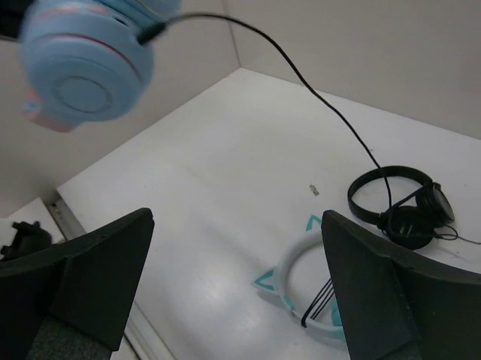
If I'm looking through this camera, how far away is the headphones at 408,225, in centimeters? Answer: I'd estimate 45.9 centimeters.
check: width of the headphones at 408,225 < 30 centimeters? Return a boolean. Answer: true
